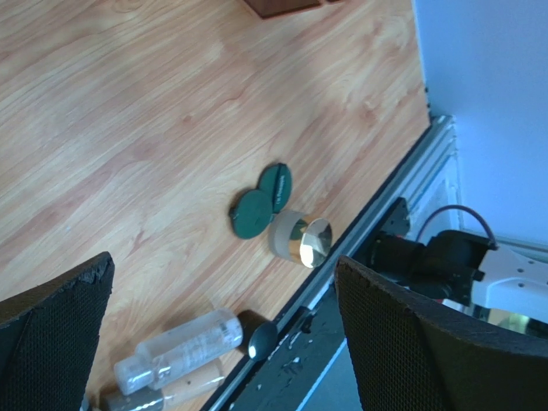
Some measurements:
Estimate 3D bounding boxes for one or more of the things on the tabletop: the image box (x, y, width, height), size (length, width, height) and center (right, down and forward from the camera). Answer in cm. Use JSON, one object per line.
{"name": "clear plastic bottle", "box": [114, 308, 128, 87], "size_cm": [11.5, 3.4, 4.0], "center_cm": [-8.6, 12.3, 32.5]}

